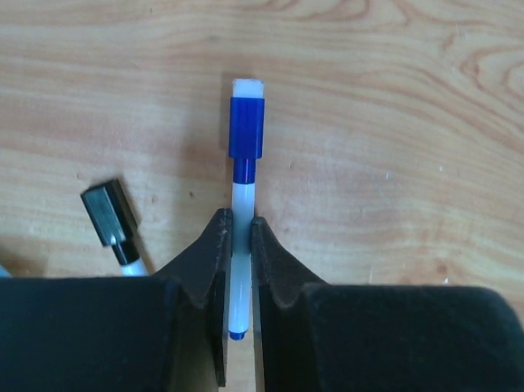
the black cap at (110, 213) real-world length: 3.4cm
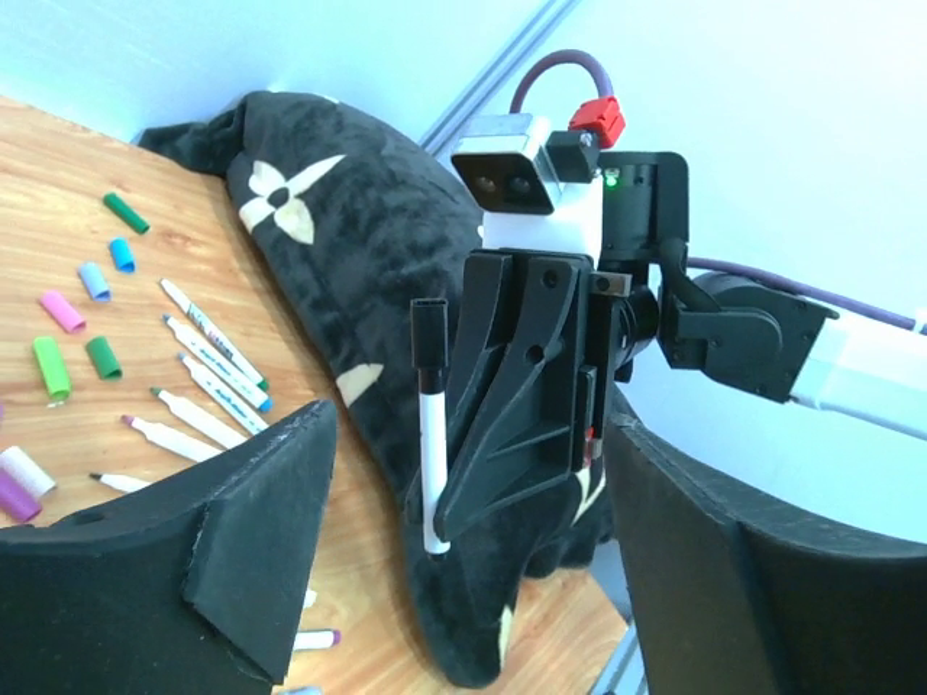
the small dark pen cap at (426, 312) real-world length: 3.3cm
